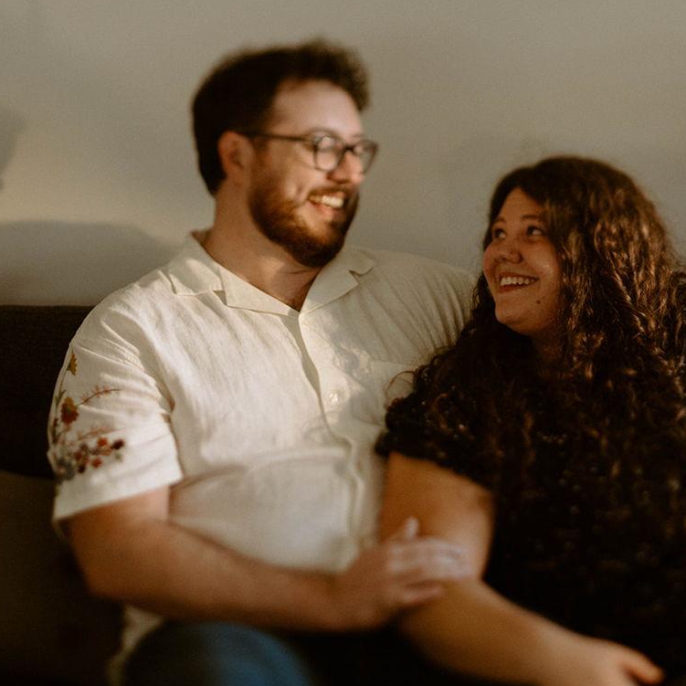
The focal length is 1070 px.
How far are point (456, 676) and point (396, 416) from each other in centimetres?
29

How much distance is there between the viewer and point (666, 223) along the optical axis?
136cm

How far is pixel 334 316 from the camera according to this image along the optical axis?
1298 mm

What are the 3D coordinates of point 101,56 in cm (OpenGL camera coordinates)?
(-31, 37, -140)

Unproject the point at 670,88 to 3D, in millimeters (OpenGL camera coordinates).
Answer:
(430, 335, -1364)

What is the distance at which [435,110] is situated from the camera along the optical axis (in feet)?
4.46

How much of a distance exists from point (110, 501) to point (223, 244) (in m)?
0.34

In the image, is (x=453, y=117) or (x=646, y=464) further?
(x=453, y=117)

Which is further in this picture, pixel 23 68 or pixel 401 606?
pixel 23 68

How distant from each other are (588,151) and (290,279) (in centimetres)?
42

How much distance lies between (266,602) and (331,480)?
0.50 feet

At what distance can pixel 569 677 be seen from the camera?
42.5 inches

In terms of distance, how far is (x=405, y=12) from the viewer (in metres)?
1.35

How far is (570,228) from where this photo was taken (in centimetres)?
123

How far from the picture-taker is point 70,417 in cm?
125

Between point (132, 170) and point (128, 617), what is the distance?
1.87 ft

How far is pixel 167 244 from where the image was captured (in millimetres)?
1436

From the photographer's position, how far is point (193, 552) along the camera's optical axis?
118 cm

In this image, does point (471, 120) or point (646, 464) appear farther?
point (471, 120)

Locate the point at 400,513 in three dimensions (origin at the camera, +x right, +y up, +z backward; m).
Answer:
(0.06, -0.19, -1.17)

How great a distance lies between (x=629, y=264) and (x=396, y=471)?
1.20 feet
